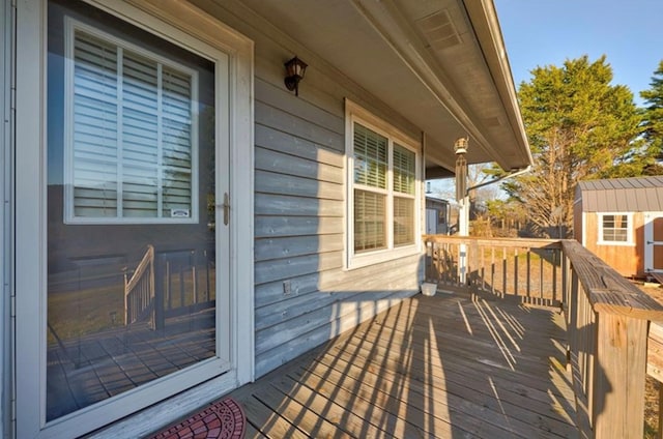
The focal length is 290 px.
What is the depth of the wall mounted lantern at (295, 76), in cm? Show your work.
Endpoints: (298, 57), (287, 89)
Actual size ≈ 24.8 cm
Apparent size = √((298 - 287)² + (89 - 57)²) = 34 px
Distance from the camera = focal length × actual size / apparent size = 290 × 24.8 / 34 = 211.5 cm
